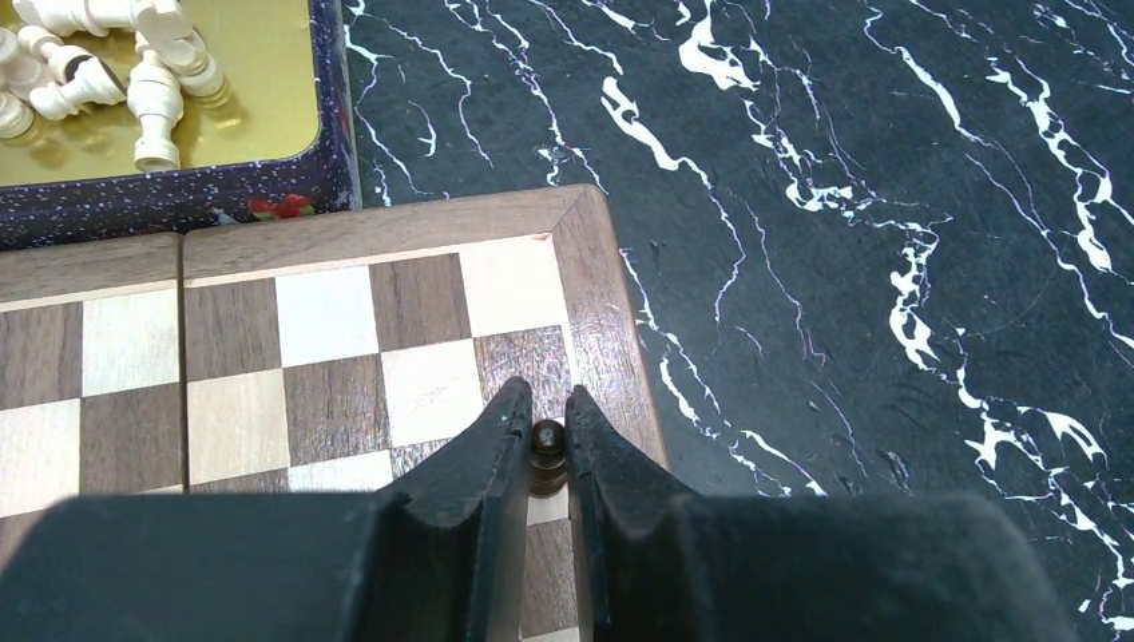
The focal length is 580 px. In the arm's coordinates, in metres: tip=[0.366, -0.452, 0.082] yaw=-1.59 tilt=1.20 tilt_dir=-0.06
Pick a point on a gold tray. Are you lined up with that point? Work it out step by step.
Gold tray: pixel (253, 123)
Where the gripper would land if lowered vertically: (528, 429)
Error right in the picture ≈ -0.111 m
Error up in the picture ≈ 0.116 m
Picture right, in the arm's axes = (cos(yaw), sin(yaw)) = (cos(-1.59), sin(-1.59)) = (-0.019, -1.000)
Picture up, in the arm's axes = (-sin(yaw), cos(yaw)) = (1.000, -0.019)
Move = error right · picture right + error up · picture up = -0.111 · (-0.019, -1.000) + 0.116 · (1.000, -0.019) = (0.118, 0.109) m
New position = tip + move = (0.366, -0.452) + (0.118, 0.109) = (0.484, -0.343) m
Distance to move = √(0.118² + 0.109²) = 0.161 m
Lined up (within 0.02 m)? 0.161 ≥ 0.02, so no
